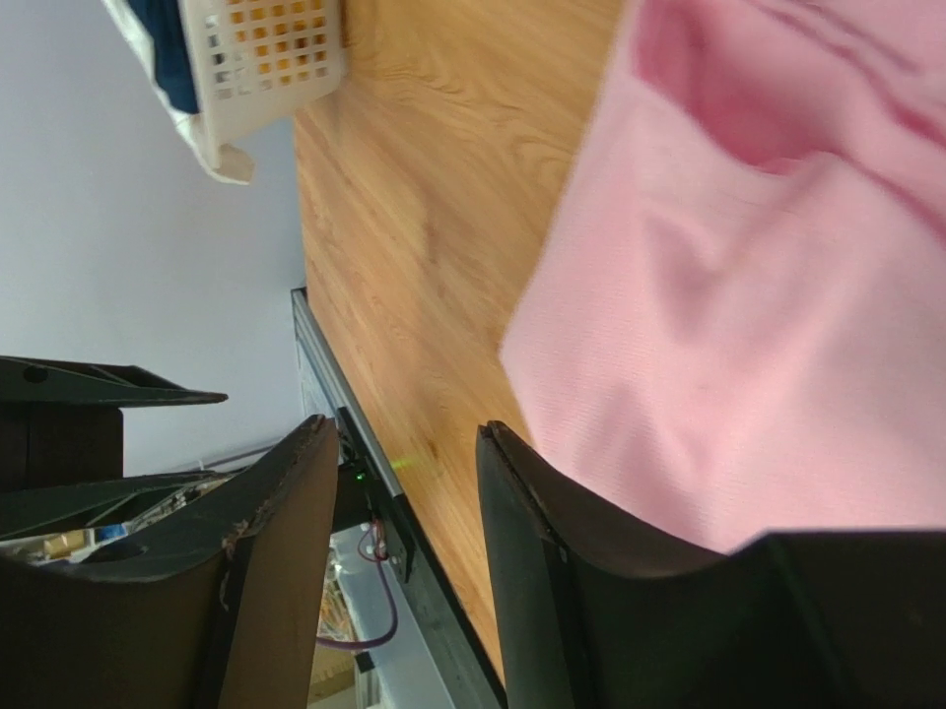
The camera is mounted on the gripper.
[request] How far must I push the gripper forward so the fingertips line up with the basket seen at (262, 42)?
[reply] 31.2 cm more.
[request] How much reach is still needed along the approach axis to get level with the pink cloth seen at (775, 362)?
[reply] Approx. 2.9 cm.
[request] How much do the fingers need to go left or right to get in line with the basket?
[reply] Roughly 8.8 cm to the left.
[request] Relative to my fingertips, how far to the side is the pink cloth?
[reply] Should be 10.4 cm to the right.
